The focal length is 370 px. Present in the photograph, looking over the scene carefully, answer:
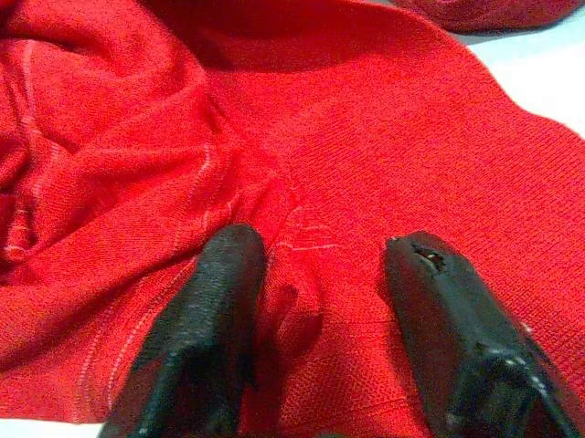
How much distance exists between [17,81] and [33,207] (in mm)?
46

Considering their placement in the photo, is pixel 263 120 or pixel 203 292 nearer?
pixel 203 292

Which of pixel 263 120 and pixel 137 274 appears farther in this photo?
pixel 263 120

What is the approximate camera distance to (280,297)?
92 millimetres

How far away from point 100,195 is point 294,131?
0.209 ft

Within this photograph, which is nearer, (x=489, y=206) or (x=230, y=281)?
(x=230, y=281)

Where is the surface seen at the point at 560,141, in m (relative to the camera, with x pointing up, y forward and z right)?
(0.024, 0.111, 0.080)

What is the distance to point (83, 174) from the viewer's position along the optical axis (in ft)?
0.34

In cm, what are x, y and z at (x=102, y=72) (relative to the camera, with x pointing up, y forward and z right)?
(4.8, 11.7, -6.1)

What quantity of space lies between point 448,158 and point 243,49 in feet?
0.28

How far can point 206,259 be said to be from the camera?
82 millimetres

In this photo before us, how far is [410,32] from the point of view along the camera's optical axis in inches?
5.05

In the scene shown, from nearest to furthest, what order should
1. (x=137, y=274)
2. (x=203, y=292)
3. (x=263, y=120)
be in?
1. (x=203, y=292)
2. (x=137, y=274)
3. (x=263, y=120)

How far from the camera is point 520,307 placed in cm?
9.5

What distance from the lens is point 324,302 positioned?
0.09m

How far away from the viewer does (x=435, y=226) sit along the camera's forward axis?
0.362 ft

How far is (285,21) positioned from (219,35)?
2.6cm

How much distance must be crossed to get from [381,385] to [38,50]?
14.6 cm

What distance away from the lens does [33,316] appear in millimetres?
89

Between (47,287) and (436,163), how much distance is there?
0.12 m

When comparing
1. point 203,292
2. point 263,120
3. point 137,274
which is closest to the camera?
point 203,292

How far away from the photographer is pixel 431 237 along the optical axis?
9.5 cm

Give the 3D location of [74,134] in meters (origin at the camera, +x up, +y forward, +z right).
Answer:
(0.026, 0.111, -0.067)
